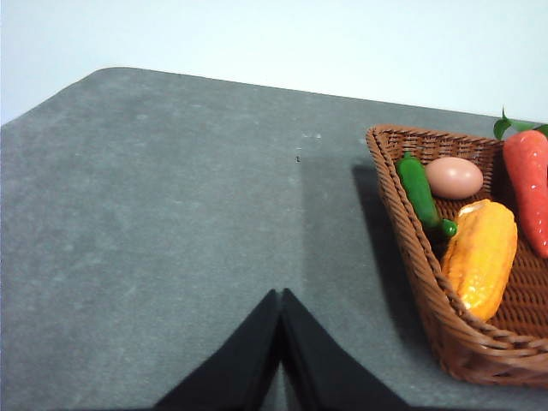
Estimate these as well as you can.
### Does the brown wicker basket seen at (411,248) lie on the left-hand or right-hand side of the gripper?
Right

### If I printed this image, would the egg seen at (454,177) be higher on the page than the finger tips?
Yes

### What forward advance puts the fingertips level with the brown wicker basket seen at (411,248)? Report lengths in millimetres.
About 127 millimetres

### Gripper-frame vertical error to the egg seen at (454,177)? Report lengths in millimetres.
Down: 44 millimetres

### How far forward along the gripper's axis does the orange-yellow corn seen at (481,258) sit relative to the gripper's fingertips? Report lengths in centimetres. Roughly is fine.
About 13 centimetres

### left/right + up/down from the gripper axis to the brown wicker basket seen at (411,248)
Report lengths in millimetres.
Right: 86 millimetres, then down: 46 millimetres

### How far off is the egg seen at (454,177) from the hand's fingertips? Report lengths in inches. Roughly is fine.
About 13 inches

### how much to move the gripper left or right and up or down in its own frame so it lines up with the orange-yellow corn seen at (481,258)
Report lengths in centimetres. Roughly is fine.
Right: 14 centimetres, then down: 6 centimetres

